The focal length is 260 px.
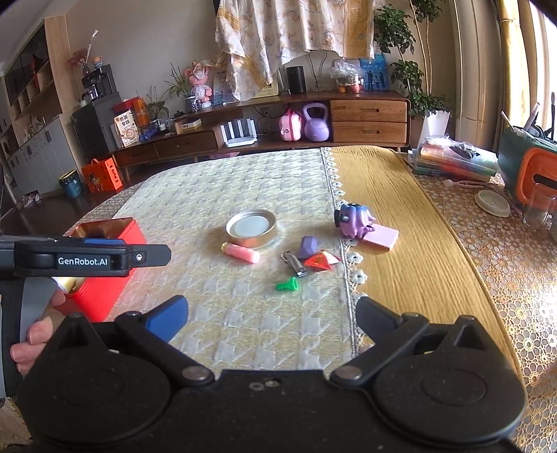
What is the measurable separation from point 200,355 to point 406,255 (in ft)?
0.93

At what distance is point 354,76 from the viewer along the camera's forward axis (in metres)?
1.38

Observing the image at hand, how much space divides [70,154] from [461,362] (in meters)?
3.31

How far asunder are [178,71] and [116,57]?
31.73 inches

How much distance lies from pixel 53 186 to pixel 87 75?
1.68 m

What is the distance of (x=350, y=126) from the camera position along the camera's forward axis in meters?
1.49

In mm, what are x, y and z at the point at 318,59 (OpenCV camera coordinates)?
(326, -1296, 1540)

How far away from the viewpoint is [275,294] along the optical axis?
11.91 inches

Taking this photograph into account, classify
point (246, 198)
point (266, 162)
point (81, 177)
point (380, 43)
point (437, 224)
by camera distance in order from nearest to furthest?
point (437, 224) → point (246, 198) → point (266, 162) → point (380, 43) → point (81, 177)

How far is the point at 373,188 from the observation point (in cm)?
46.2

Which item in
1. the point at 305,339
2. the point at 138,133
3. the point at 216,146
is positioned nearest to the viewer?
the point at 305,339

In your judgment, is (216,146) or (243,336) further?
(216,146)

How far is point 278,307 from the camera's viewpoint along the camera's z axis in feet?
0.94

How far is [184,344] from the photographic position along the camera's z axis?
0.26m

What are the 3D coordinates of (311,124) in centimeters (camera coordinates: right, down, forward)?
(24.9, -74.6, 158.1)

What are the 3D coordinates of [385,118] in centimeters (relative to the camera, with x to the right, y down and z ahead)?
(70.1, -74.5, 139.5)

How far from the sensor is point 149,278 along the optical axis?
14.08 inches

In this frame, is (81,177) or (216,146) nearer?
(216,146)

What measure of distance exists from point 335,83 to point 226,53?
0.81m

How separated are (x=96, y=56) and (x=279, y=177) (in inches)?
104.29

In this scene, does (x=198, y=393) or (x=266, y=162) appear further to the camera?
(x=266, y=162)

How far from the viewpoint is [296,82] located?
1613 millimetres

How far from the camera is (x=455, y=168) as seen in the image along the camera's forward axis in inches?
17.28
